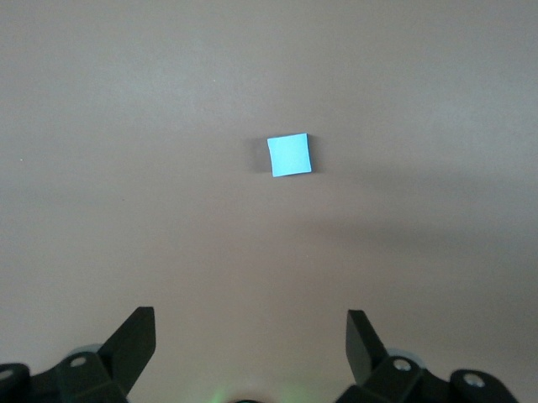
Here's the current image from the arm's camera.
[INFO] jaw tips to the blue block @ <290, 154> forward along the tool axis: 0.356 m
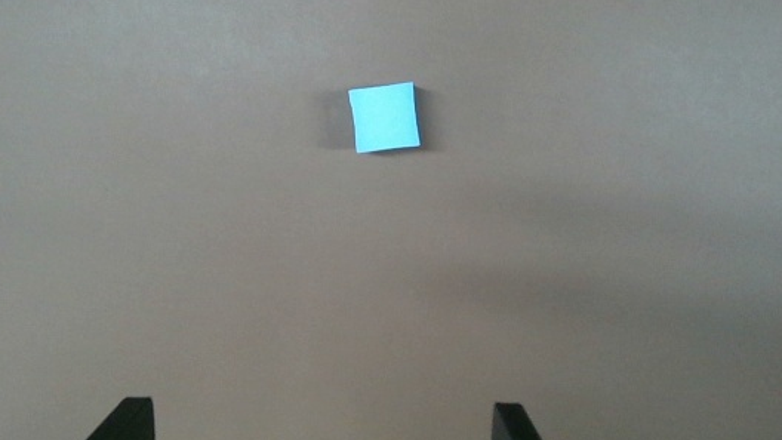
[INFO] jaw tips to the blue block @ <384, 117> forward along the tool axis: 0.395 m
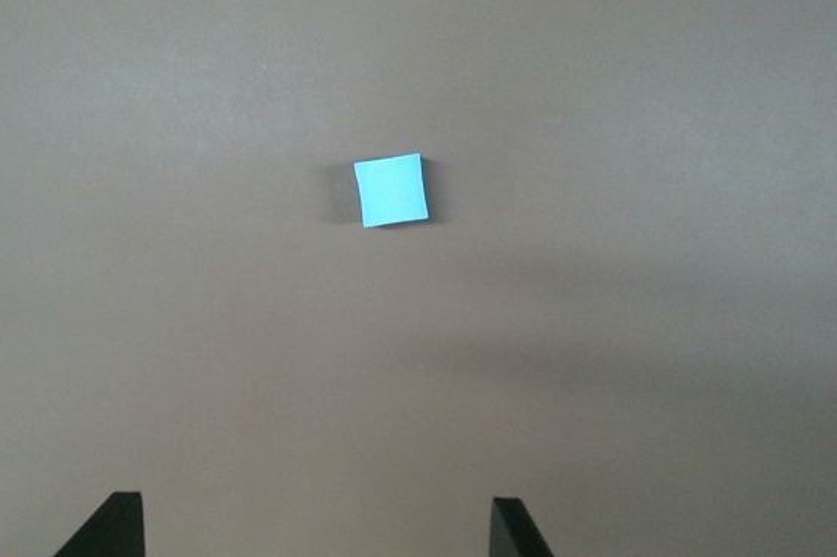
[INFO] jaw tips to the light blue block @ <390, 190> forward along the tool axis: 0.399 m
